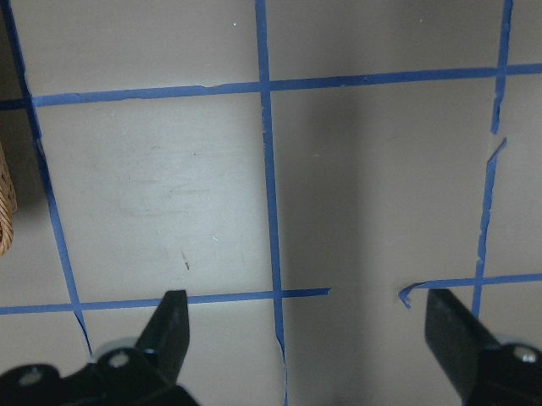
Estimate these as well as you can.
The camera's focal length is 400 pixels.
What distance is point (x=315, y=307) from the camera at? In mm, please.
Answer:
482 millimeters from the camera.
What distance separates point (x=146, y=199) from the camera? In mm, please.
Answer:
Approximately 436 millimeters.
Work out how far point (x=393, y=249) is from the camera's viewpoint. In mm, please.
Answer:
Somewhere near 460 millimeters.
